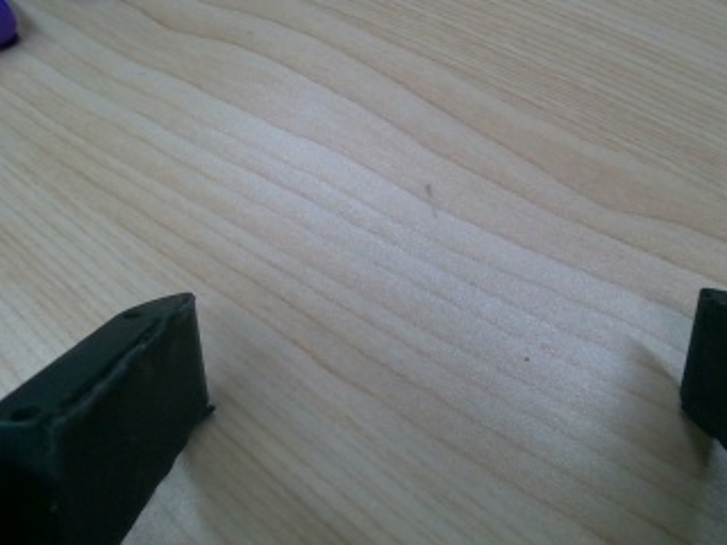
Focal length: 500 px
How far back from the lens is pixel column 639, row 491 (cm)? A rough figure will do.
Looks like 8 centimetres.
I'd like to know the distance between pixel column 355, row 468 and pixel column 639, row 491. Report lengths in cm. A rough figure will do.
About 5 centimetres, straight-line.
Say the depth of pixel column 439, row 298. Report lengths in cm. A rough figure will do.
It's roughly 10 centimetres from the lens.
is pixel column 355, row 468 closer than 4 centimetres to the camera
no
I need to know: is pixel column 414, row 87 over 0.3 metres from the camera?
no
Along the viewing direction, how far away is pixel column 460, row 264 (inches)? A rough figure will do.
About 4 inches from the camera.
